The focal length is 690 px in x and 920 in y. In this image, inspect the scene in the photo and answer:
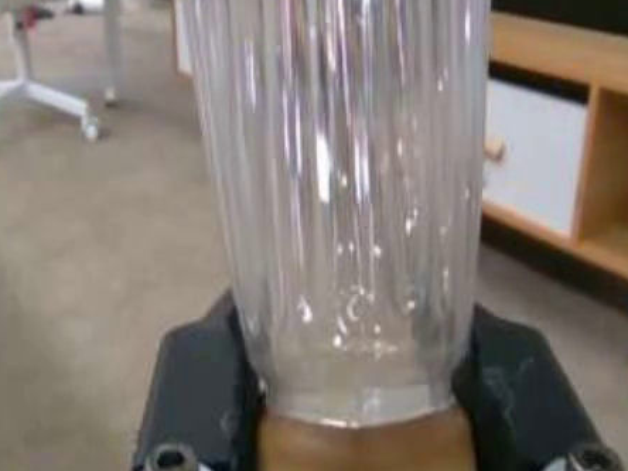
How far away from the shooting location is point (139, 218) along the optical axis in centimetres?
179.0

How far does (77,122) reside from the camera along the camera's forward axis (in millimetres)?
2437

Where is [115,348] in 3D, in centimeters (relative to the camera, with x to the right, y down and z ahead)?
(-38.1, 16.3, 129.0)

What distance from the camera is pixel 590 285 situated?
5.028 feet

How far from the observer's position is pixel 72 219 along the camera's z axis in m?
1.756

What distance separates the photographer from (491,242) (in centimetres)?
167.7

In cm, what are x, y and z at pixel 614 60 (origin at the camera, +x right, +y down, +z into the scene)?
(54.6, -23.6, 130.8)

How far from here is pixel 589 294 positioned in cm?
149.9

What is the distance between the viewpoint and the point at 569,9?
63.03 inches

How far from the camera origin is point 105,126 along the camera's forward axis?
2.390m

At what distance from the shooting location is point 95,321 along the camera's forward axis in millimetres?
1371
